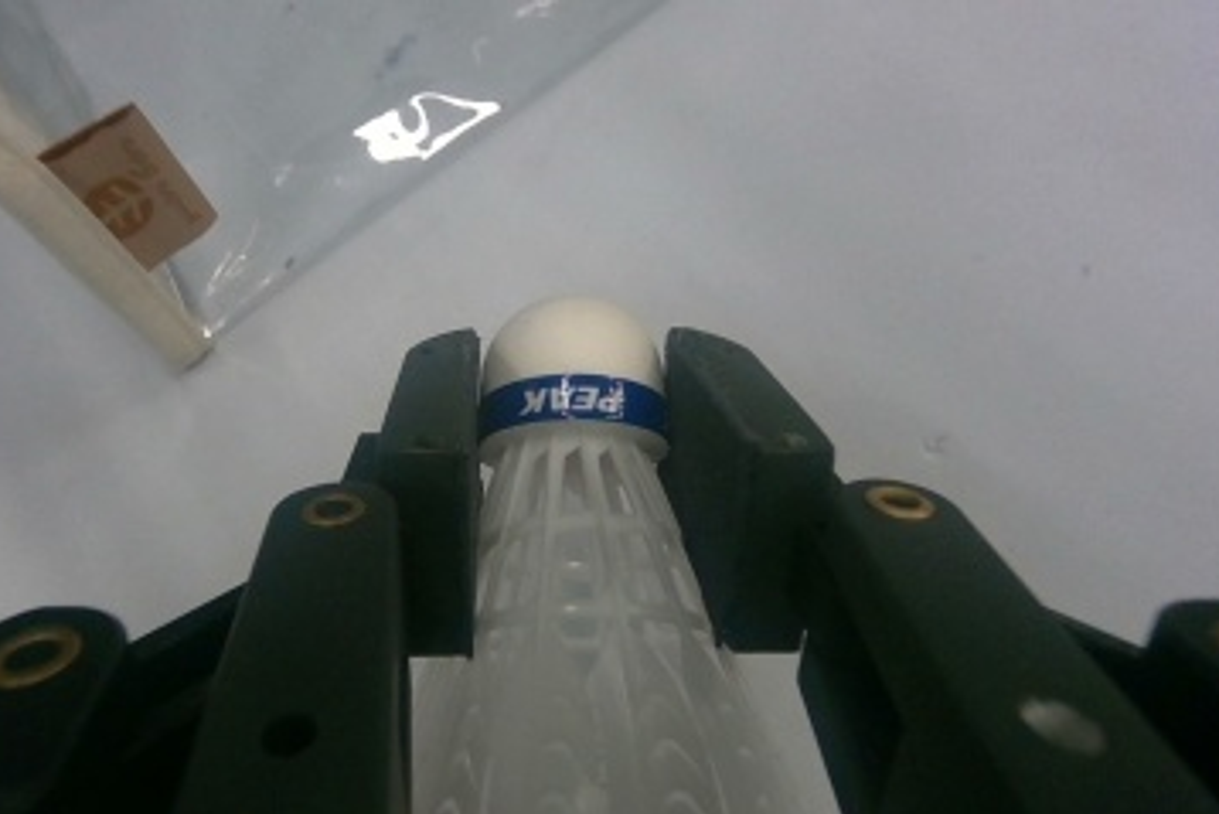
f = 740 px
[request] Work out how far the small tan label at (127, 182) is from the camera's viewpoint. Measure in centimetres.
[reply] roughly 12.7 centimetres
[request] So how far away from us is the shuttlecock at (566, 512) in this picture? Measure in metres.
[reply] roughly 0.091 metres
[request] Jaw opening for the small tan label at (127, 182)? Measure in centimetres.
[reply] roughly 1.7 centimetres
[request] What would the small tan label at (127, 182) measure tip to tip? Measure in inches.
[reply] roughly 1.1 inches
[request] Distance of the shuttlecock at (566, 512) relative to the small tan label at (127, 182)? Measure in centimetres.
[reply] roughly 9.7 centimetres
